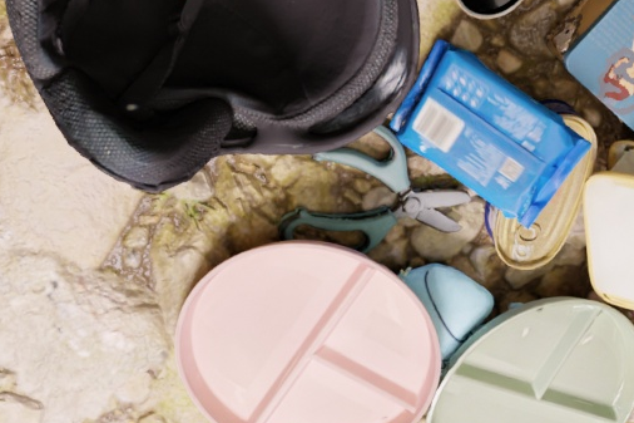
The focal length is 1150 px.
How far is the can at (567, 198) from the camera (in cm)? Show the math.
Edges: (584, 119), (505, 265)
Actual size ≈ 14.6 cm
Size in pixels = √((584 - 505)² + (265 - 119)²) = 166 px
Depth = focal length · actual size / size in pixels = 1150 · 14.6 / 166 = 101.1 cm
